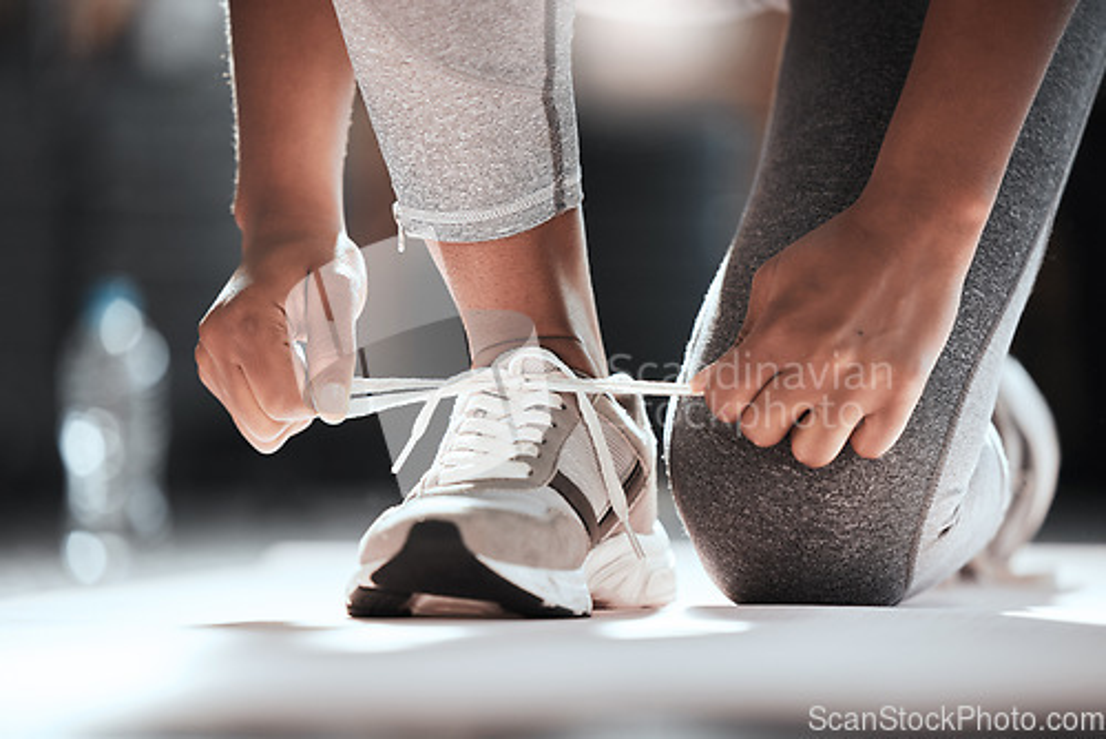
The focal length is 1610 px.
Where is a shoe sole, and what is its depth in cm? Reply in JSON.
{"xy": [509, 585], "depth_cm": 77.7}
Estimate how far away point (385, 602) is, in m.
0.792
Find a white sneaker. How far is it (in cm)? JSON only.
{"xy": [520, 498], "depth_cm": 80.2}
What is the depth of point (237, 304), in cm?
84.4
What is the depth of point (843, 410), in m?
0.823
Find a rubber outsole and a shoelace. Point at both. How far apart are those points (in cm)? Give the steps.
Rubber outsole: at (441, 578), depth ≈ 77.4 cm
Shoelace: at (512, 388), depth ≈ 85.8 cm
Difference in the image plane ≈ 9.6 cm
Depth difference = 85.8 − 77.4 = 8.4 cm
Distance = √(difference in the image plane² + depth difference²) = √(9.6² + 8.4²) = 12.8 cm
